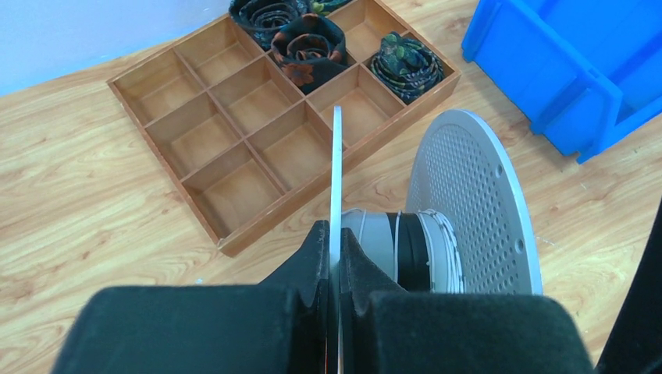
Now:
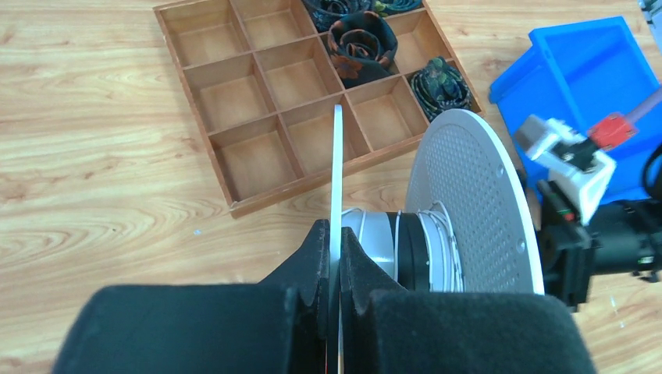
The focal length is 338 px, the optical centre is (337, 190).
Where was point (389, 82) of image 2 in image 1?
[350, 76]
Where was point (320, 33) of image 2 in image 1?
[267, 52]
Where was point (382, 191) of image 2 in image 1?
[377, 185]
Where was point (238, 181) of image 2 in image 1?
[227, 219]
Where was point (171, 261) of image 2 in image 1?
hidden
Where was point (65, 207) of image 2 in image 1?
[70, 292]
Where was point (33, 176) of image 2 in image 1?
[36, 270]
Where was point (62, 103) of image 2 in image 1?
[50, 195]
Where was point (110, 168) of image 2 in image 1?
[104, 242]
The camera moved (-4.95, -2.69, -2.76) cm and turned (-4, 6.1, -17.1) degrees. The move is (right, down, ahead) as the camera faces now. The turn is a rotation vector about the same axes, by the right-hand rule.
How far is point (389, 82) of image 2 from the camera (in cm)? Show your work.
Same point in image 1: (350, 76)
Lens distortion: small
With the camera's turn undone = (350, 76) rotated by (4, -6.1, 17.1) degrees = (352, 54)
Parallax in x = 352 - 389 = -37 px
Pixels from centre = 352 - 337 = 15 px
Depth = (focal length * move right - pixels from centre * move ahead) / parallax = (338 * (-4.95) - 15 * (-2.76)) / (-37) = (-1673.1 - (-41.4)) / (-37) = -1631.7 / (-37) = 44.1 cm
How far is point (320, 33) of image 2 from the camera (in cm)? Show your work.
Same point in image 1: (267, 52)
Lens distortion: small
With the camera's turn undone = (267, 52) rotated by (4, -6.1, 17.1) degrees = (276, -1)
Parallax in x = 276 - 320 = -44 px
Pixels from centre = 276 - 337 = -61 px
Depth = (focal length * move right - pixels from centre * move ahead) / parallax = (338 * (-4.95) - (-61) * (-2.76)) / (-44) = (-1673.1 - 168.36) / (-44) = -1841.46 / (-44) = 41.9 cm
